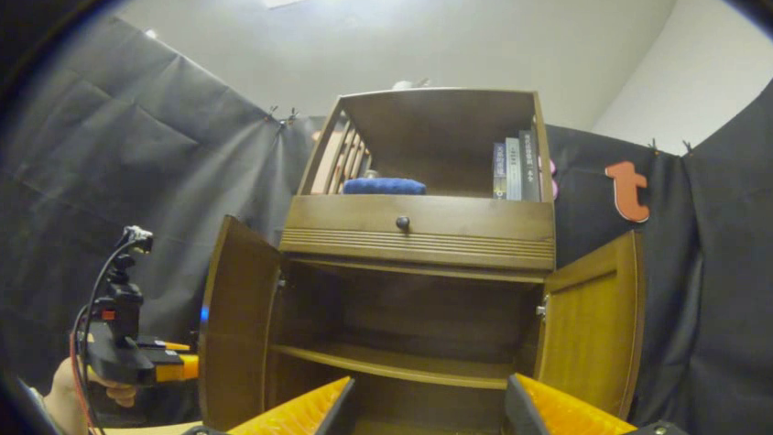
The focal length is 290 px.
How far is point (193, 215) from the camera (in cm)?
64.5
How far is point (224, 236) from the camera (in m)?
0.381
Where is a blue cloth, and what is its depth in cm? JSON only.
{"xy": [361, 186], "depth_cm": 59.3}
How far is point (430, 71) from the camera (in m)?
1.984
